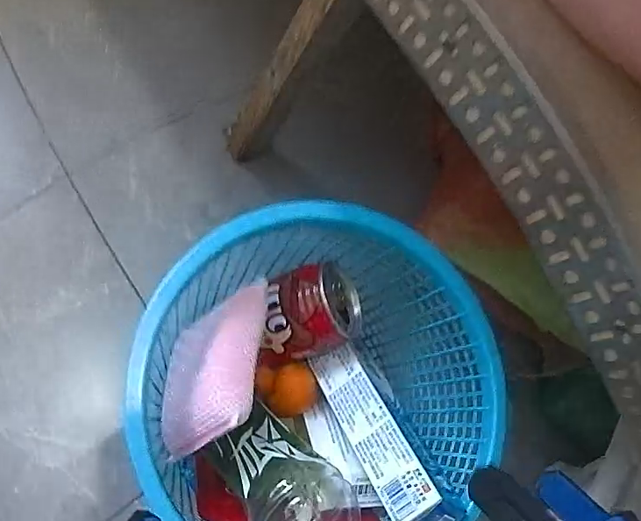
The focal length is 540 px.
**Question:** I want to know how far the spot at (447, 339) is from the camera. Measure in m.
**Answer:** Its depth is about 0.380 m.

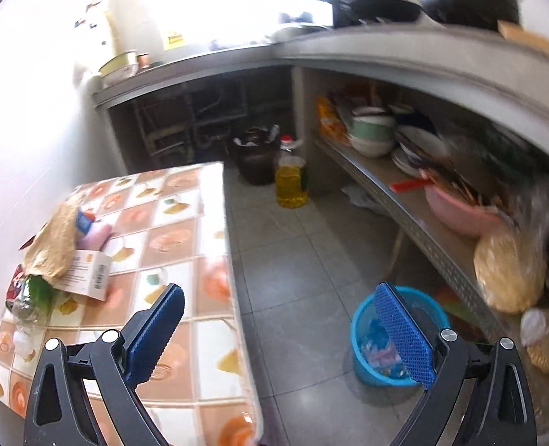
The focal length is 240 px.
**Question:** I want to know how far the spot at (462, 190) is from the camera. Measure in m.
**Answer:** Its depth is about 0.396 m.

